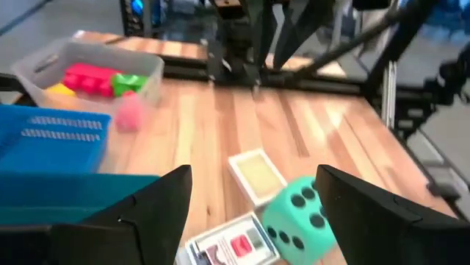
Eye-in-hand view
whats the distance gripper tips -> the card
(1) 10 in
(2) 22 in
1
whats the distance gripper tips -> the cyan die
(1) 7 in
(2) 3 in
1
